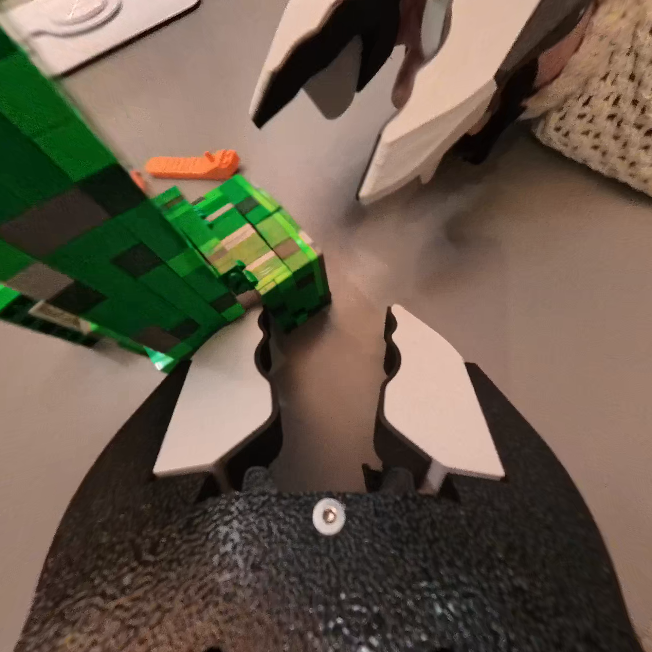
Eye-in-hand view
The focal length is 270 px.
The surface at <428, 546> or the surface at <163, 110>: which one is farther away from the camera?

surface at <163, 110>

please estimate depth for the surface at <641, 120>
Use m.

0.146

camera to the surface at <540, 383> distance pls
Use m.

0.137

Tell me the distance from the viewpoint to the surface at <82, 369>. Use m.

0.158

